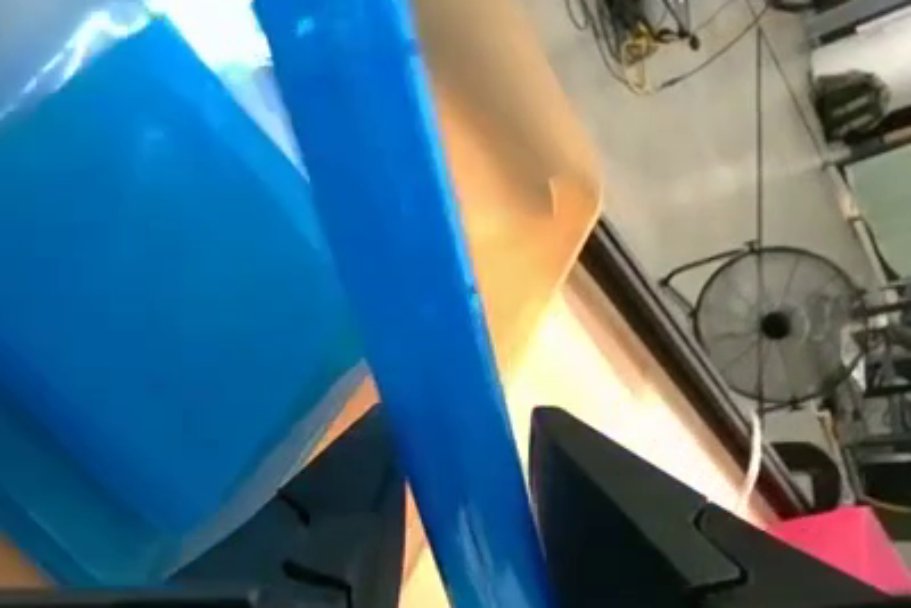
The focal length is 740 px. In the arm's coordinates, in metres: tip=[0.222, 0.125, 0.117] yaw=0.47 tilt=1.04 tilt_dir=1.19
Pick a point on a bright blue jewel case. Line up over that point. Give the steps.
Bright blue jewel case: at (14, 283)
Spot straight below the gripper: (139, 459)
Error right in the image ≈ -0.030 m
Error up in the image ≈ 0.034 m
Image right, in the arm's axes = (cos(yaw), sin(yaw)) = (cos(0.47), sin(0.47)) = (0.892, 0.453)
Image up, in the arm's axes = (-sin(yaw), cos(yaw)) = (-0.453, 0.892)
Move = error right · image right + error up · image up = -0.030 · (0.892, 0.453) + 0.034 · (-0.453, 0.892) = (-0.042, 0.017) m
Target = tip + move = (0.222, 0.125) + (-0.042, 0.017) = (0.180, 0.142) m
Distance to move = √((-0.042)² + 0.017²) = 0.045 m
Lined up to begin with (within 0.02 m)? 0.045 ≥ 0.02, so no
